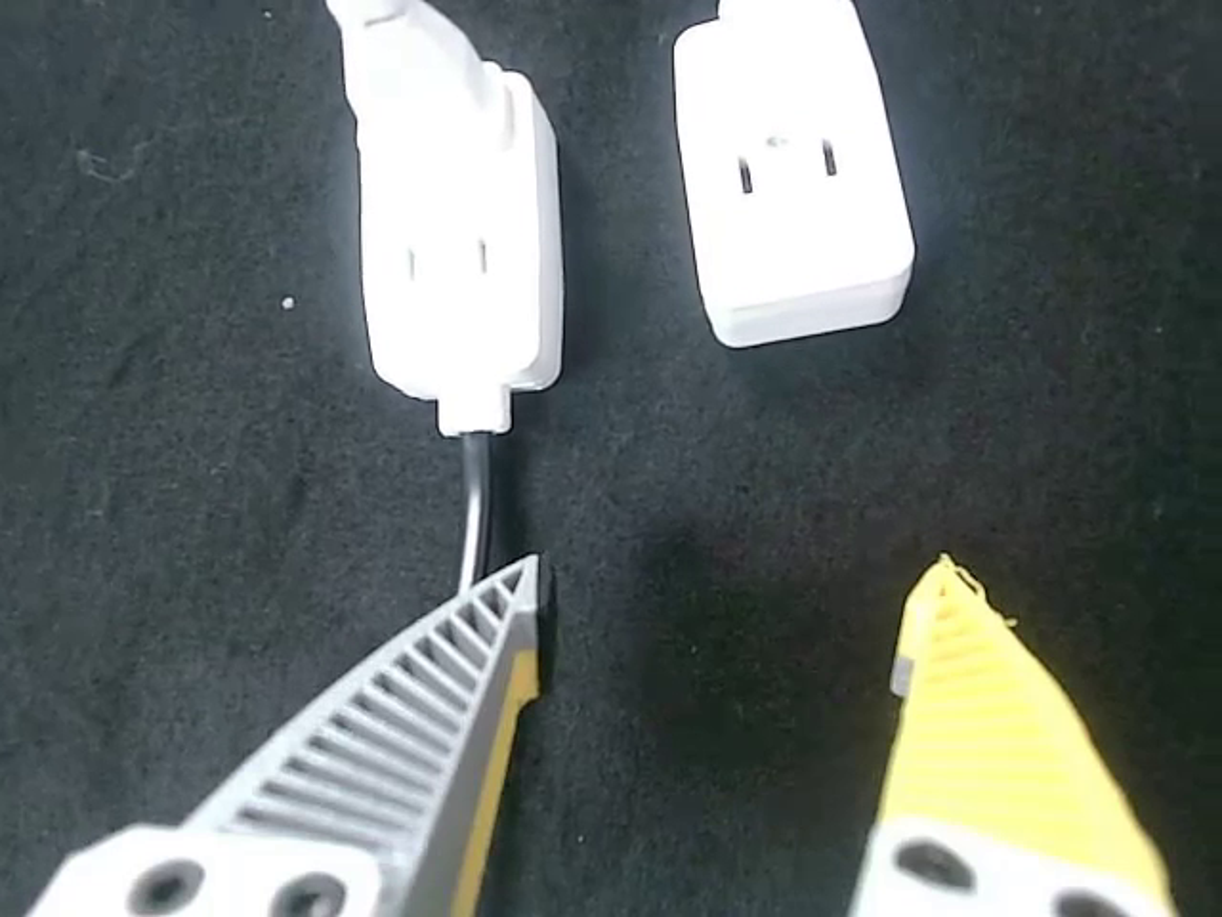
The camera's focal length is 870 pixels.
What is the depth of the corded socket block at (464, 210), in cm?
13.9
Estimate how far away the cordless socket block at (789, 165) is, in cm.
12.1
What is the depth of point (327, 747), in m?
0.089
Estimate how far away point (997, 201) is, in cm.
14.0
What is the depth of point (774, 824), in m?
0.133
